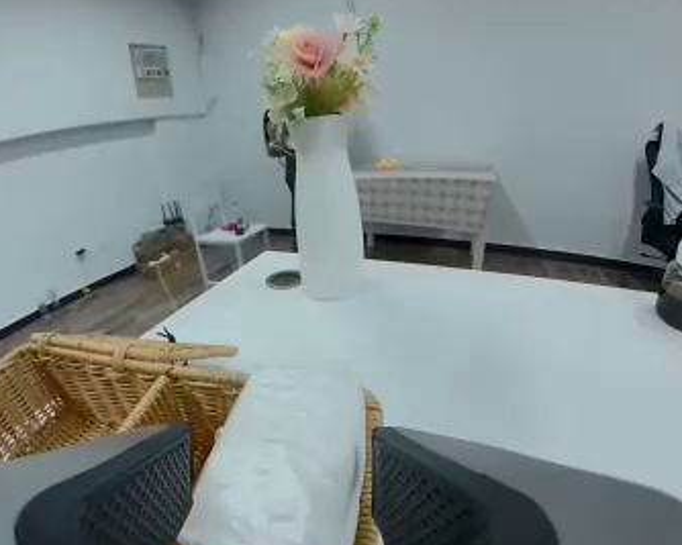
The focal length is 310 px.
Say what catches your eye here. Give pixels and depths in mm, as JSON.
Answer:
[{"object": "open wicker basket", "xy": [39, 403], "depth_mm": 189}]

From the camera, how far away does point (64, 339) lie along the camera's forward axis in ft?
0.618

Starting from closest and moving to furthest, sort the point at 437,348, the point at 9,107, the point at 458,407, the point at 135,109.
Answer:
the point at 458,407
the point at 437,348
the point at 9,107
the point at 135,109

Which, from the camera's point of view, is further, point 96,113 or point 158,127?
point 158,127

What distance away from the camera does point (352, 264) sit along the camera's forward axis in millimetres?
394

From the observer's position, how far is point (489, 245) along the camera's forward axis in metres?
2.550

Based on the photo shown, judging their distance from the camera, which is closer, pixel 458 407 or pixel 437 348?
pixel 458 407

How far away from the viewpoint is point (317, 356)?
320mm

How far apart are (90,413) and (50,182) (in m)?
2.768

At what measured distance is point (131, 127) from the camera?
7.754 feet

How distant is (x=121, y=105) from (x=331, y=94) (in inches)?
120.87

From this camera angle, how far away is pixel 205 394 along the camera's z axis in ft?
0.597

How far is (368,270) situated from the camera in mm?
490

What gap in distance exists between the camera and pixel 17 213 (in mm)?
1558

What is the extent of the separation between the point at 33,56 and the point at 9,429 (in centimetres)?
299.3

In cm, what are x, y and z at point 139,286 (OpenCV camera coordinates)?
(-180.3, 12.8, 239.1)

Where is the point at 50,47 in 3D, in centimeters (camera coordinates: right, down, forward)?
(-220.7, -187.1, 144.1)

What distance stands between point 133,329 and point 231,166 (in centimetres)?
227.9
